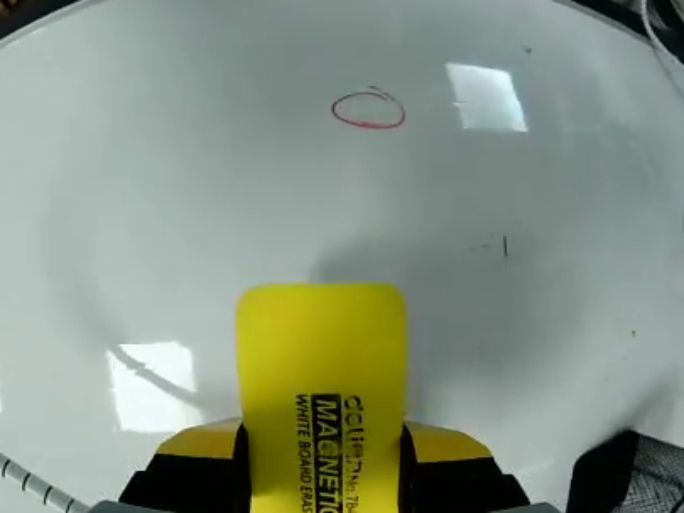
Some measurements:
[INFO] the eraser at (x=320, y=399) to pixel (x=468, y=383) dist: 12 cm
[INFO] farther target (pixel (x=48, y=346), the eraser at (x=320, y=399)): pixel (x=48, y=346)
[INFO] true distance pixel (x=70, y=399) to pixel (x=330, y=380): 17 cm
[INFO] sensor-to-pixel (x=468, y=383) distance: 18 cm
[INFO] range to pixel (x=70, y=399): 15 cm
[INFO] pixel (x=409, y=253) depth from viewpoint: 18 cm
